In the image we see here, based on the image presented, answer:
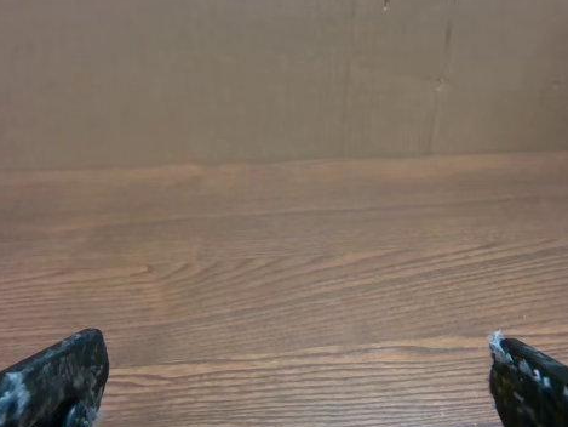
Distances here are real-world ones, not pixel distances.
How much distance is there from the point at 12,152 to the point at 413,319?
0.60 meters

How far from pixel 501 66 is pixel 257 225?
17.79 inches

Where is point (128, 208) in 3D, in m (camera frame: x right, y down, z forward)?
(-0.192, -0.007, 0.501)

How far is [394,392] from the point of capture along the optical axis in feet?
0.88

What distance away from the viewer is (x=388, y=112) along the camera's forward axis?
23.85 inches

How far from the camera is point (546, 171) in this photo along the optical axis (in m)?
0.58

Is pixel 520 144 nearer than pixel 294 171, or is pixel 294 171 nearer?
pixel 294 171

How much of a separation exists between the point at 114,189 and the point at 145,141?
0.10 metres

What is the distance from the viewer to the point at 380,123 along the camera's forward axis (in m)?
0.61

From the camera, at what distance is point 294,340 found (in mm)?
312

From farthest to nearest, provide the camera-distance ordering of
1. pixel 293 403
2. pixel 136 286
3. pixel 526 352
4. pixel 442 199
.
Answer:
pixel 442 199
pixel 136 286
pixel 293 403
pixel 526 352

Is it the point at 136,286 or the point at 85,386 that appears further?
the point at 136,286

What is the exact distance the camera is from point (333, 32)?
54.5 centimetres

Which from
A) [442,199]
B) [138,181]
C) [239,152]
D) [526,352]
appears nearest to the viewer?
[526,352]

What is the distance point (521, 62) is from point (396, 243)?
0.39 metres

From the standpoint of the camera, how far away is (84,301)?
14.04 inches

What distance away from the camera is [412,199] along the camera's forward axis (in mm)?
508

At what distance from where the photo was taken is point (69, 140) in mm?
589

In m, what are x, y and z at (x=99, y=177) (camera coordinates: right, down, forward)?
(-0.264, -0.052, 0.581)

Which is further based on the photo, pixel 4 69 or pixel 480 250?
pixel 4 69

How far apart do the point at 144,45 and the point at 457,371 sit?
0.53 meters

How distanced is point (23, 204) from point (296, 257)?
36.5cm

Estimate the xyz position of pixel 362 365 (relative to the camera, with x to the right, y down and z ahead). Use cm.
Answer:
(5.9, 11.3, 29.0)
